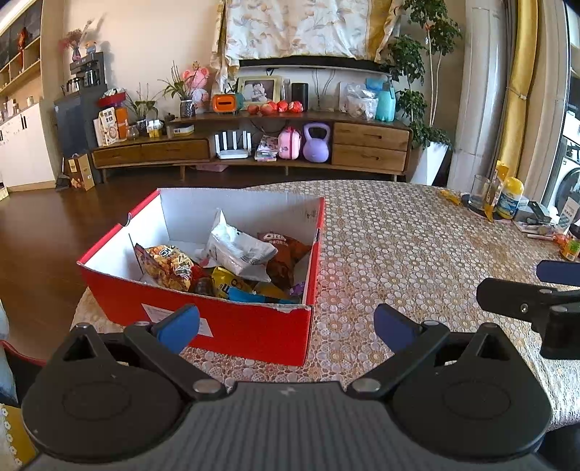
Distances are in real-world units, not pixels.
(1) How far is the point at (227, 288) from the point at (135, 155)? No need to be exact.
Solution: ~2.0 meters
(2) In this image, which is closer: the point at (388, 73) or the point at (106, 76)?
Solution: the point at (388, 73)
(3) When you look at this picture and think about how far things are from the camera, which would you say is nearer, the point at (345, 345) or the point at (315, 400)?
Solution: the point at (315, 400)
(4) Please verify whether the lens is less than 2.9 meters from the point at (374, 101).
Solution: yes
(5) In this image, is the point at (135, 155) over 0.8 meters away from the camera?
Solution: yes
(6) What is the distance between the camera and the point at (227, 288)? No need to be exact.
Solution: ~0.3 meters
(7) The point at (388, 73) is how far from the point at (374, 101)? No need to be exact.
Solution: ~0.3 meters
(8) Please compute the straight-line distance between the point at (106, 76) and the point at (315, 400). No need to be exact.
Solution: ~2.8 meters
